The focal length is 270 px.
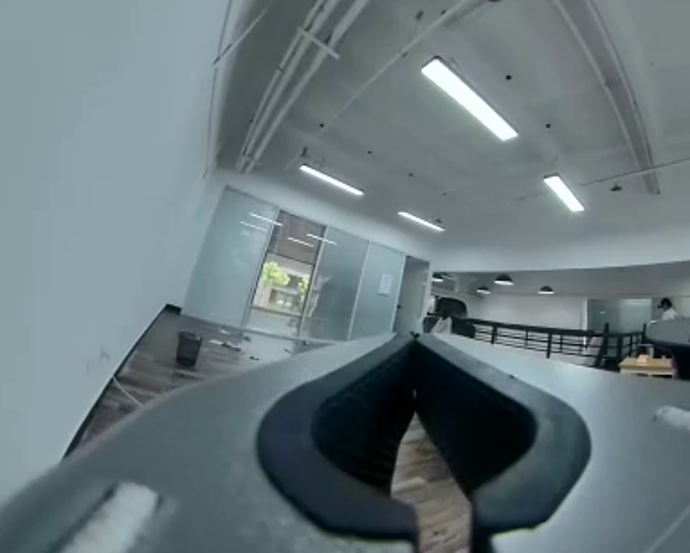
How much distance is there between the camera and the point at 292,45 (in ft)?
5.186

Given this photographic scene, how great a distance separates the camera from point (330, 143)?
4.600m

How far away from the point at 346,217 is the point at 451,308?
3819mm

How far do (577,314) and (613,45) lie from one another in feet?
18.348

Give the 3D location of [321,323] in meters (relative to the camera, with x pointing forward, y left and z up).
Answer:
(5.735, 0.478, -0.949)

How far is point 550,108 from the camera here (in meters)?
2.162

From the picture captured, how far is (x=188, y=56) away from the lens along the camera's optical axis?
898mm

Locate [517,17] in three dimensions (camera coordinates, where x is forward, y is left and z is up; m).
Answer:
(1.279, -1.390, 2.143)

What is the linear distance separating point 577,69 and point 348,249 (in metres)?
5.063

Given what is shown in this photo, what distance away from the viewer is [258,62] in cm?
268.9

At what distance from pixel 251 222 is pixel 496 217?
509.1 centimetres

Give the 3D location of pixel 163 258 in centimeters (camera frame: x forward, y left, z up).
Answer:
(273.7, 190.4, 9.7)

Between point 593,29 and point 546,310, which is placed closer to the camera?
point 593,29

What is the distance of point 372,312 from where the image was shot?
6197 mm

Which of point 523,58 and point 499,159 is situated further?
point 499,159

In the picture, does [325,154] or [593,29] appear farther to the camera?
[325,154]

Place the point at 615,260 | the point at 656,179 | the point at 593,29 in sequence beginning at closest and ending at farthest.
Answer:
1. the point at 593,29
2. the point at 656,179
3. the point at 615,260

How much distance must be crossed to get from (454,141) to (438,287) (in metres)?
3.631

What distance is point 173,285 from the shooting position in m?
4.363

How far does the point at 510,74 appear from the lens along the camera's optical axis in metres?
1.942

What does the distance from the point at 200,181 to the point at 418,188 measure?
13.979 ft

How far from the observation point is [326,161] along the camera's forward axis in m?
5.429

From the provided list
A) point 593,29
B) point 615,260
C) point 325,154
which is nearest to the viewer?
point 593,29
